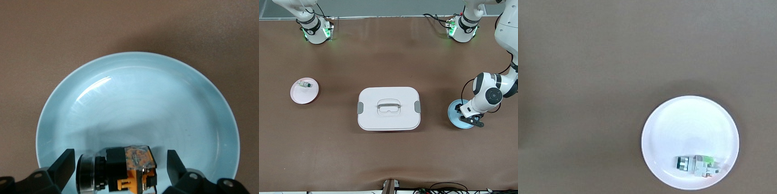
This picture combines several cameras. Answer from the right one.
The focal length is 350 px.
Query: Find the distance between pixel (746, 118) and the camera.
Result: Approx. 65.5cm
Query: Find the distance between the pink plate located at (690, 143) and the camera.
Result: Approx. 67.1cm
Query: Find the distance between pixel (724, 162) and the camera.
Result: Approx. 66.6cm
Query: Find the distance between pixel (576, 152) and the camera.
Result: Approx. 71.2cm
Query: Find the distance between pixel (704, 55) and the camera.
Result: Approx. 64.6cm
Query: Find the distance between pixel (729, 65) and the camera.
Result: Approx. 64.3cm
